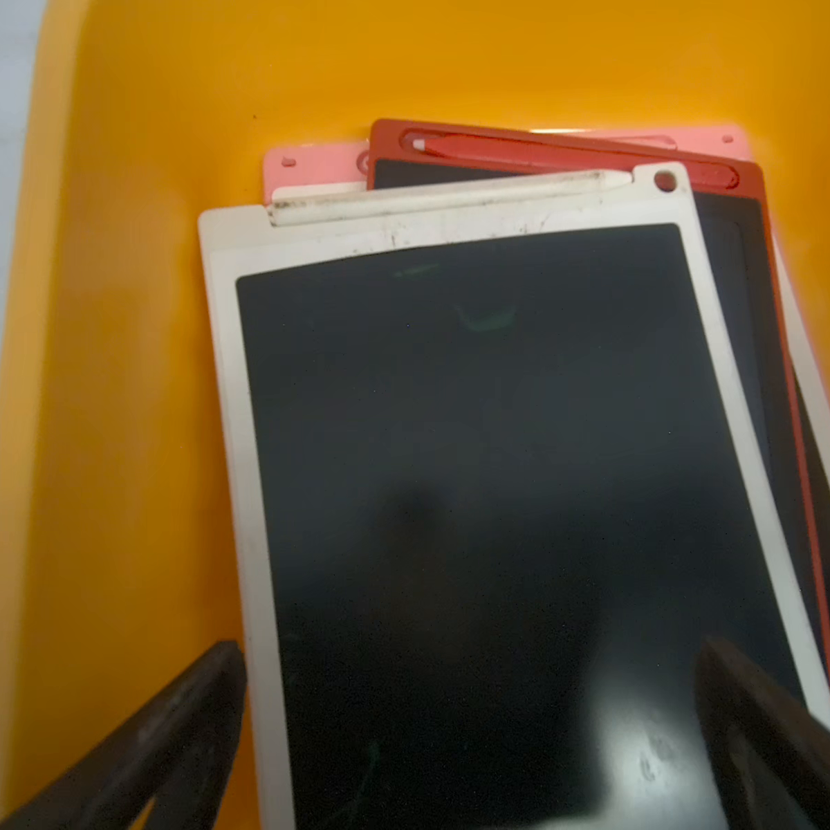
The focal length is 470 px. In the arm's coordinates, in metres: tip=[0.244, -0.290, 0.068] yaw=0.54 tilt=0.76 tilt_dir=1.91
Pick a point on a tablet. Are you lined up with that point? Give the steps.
Tablet: pixel (504, 511)
Going straight down, the gripper lands at: (457, 644)
Error right in the image ≈ 0.012 m
Error up in the image ≈ 0.030 m
Image right, in the arm's axes = (cos(yaw), sin(yaw)) = (cos(0.54), sin(0.54)) = (0.858, 0.514)
Image up, in the arm's axes = (-sin(yaw), cos(yaw)) = (-0.514, 0.858)
Move = error right × image right + error up × image up = 0.012 × (0.858, 0.514) + 0.030 × (-0.514, 0.858) = (-0.005, 0.032) m
Goal = tip + move = (0.244, -0.290) + (-0.005, 0.032) = (0.239, -0.258) m
Distance to move = √((-0.005)² + 0.032²) = 0.032 m
Lined up (within 0.02 m)? 0.032 ≥ 0.02, so no
